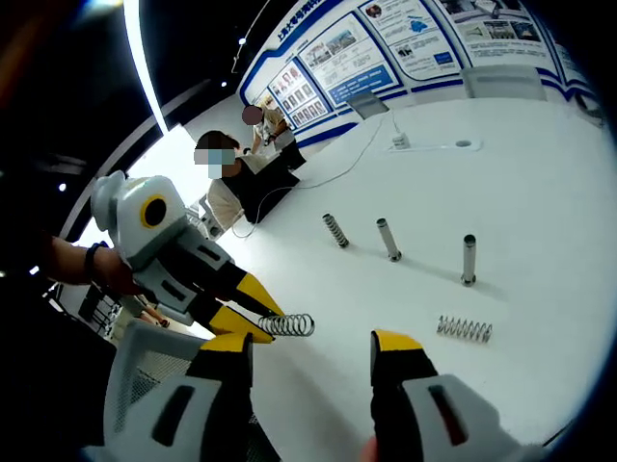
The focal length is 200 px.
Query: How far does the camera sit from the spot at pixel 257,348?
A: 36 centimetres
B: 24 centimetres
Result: B
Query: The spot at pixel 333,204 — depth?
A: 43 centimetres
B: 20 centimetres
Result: A
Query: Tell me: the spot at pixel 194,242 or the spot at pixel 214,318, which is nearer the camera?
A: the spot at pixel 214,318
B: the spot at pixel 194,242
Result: A
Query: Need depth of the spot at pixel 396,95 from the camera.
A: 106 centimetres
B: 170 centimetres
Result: B
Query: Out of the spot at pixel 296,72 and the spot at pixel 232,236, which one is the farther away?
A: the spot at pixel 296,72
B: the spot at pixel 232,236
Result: A
